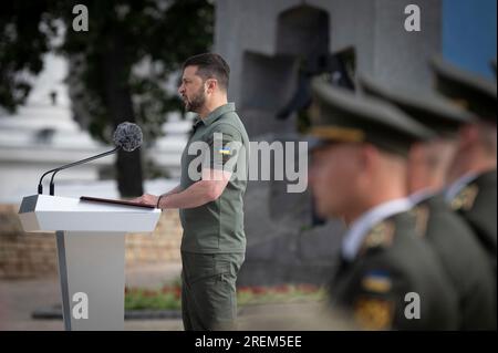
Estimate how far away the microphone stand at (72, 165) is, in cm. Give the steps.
Endpoints: (49, 194), (116, 147)
Physical size ~ 34.4 cm
Size in pixels = sqrt((116 - 49)**2 + (194 - 147)**2) = 82 px
Focal length ~ 2000 px
Distance = focal length * physical size / size in pixels = 2000 * 34.4 / 82 = 839.0 cm
